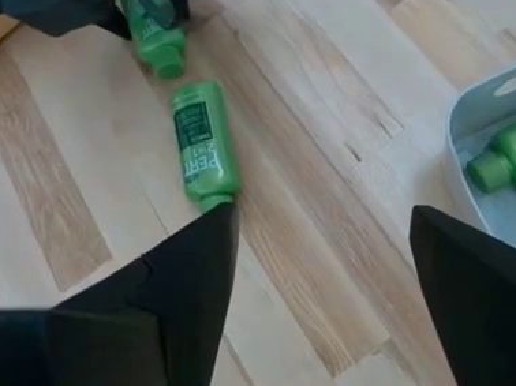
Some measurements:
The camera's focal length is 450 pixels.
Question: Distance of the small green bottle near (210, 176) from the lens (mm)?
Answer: 292 millimeters

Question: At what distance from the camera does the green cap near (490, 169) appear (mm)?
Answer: 261 millimeters

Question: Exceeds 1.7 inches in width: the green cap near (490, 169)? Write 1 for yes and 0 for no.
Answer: 0

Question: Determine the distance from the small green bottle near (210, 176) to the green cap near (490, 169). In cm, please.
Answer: 17.2 centimeters

